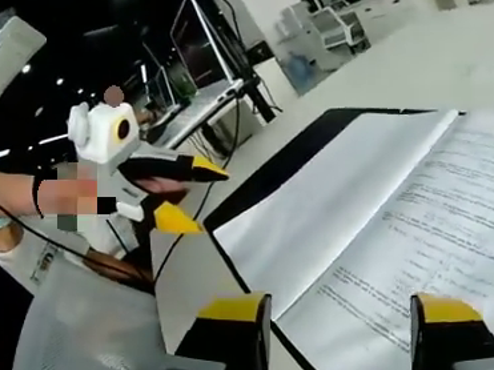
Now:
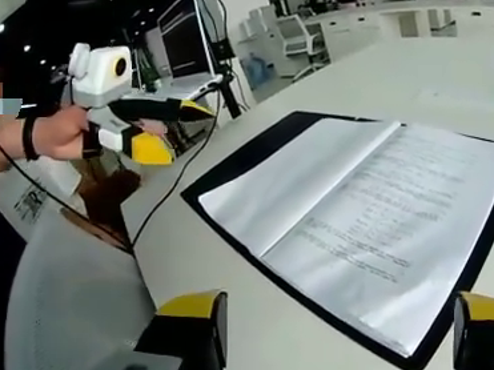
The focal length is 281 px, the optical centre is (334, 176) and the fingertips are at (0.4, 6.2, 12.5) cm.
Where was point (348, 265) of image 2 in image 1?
[389, 347]
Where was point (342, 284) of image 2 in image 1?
out of view
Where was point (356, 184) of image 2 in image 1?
[403, 211]
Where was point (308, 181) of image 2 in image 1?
[340, 207]
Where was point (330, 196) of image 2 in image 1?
[368, 231]
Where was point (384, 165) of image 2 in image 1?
[441, 178]
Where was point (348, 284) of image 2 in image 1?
out of view
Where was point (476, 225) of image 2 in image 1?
out of view
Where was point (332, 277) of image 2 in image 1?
[368, 365]
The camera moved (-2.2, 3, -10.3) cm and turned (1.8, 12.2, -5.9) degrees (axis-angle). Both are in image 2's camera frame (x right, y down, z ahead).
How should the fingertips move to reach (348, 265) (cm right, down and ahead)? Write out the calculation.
Same point in image 1: (389, 347)
Lens distortion: too large to triangulate
Depth ≈ 25.3 cm
Right of the camera ≈ 1.2 cm
Down from the camera ≈ 8.3 cm
From the fingertips = (right, down, depth) - fingertips = (1.2, 8.3, 25.3) - (0.4, 6.2, 12.5) = (0.8, 2.1, 12.8) cm
Between the fingers? no
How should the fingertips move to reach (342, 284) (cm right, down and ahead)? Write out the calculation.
Same point in image 1: out of view, so can't triangulate
Depth ≈ 23.8 cm
Right of the camera ≈ 0.7 cm
Down from the camera ≈ 9.6 cm
From the fingertips = (right, down, depth) - fingertips = (0.7, 9.6, 23.8) - (0.4, 6.2, 12.5) = (0.3, 3.4, 11.3) cm
Between the fingers? no
